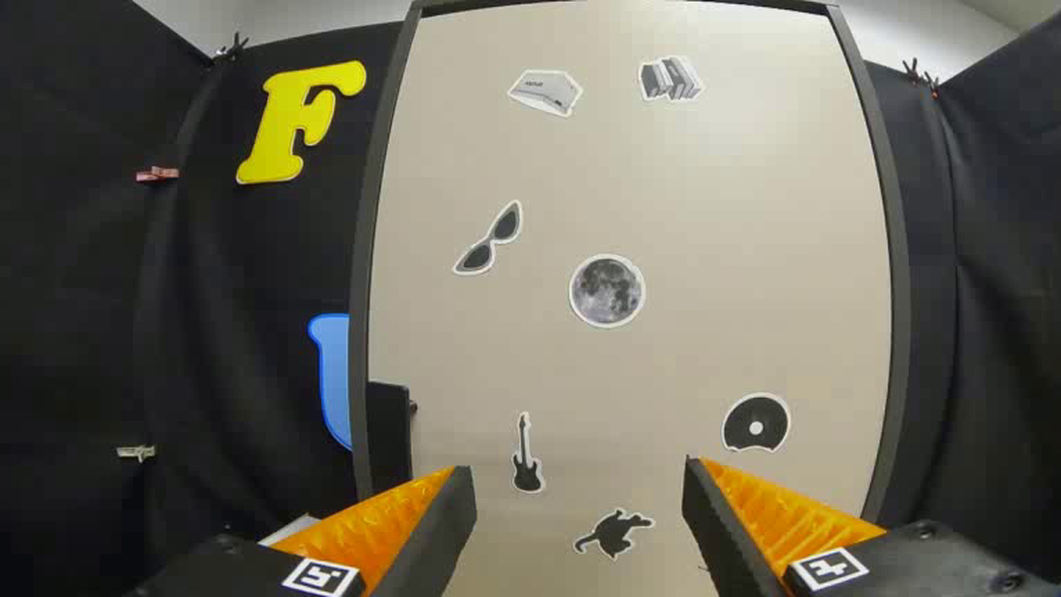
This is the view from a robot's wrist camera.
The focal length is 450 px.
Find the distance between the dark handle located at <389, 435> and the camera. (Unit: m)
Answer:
The depth is 0.261m.
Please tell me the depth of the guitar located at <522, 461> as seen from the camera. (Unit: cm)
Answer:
The depth is 25.3cm.
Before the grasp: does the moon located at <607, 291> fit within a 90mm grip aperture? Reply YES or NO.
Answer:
YES.
